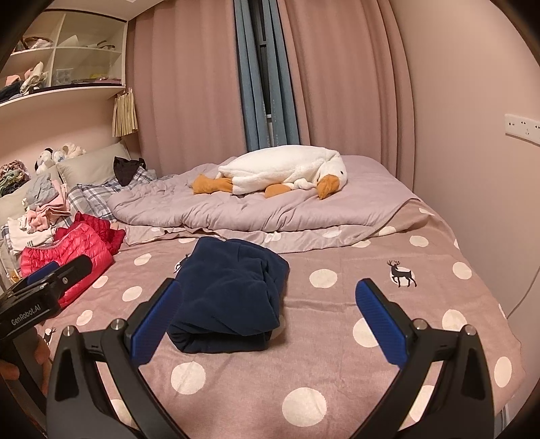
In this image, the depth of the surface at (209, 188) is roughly 93.9 cm.
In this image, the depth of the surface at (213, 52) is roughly 113.2 cm.
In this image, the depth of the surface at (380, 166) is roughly 112.2 cm.
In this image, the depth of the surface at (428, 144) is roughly 104.9 cm.
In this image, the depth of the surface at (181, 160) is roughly 155.3 cm.
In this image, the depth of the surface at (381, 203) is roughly 68.8 cm.
